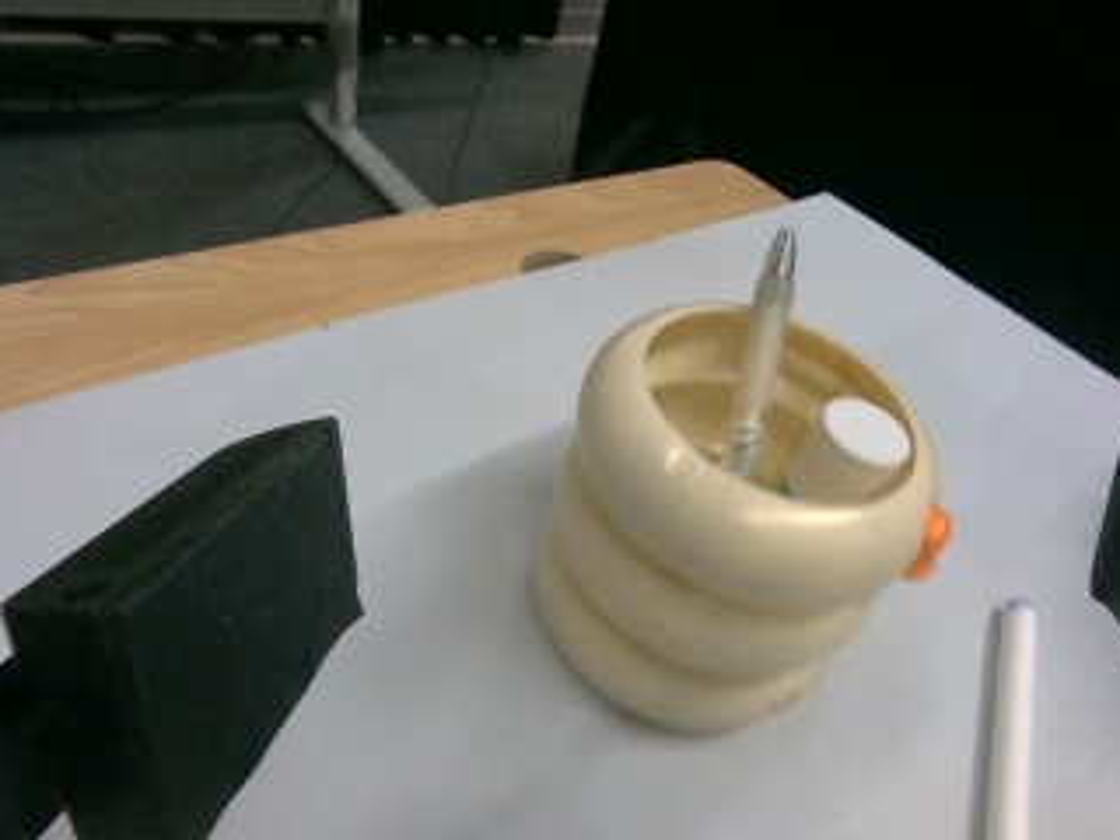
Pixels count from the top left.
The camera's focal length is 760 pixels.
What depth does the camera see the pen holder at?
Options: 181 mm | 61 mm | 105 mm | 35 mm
181 mm
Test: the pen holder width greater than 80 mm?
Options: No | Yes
Yes
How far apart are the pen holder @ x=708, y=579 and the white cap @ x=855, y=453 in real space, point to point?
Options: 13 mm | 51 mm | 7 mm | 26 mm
51 mm
